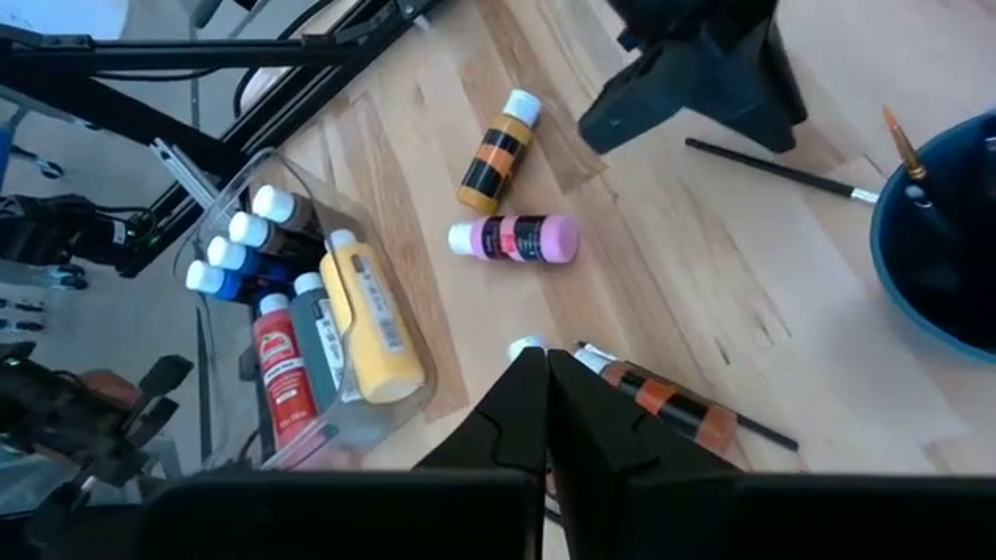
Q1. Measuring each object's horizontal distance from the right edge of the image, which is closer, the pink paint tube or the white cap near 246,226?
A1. the pink paint tube

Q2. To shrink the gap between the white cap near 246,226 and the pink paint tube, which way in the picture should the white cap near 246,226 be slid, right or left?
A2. right

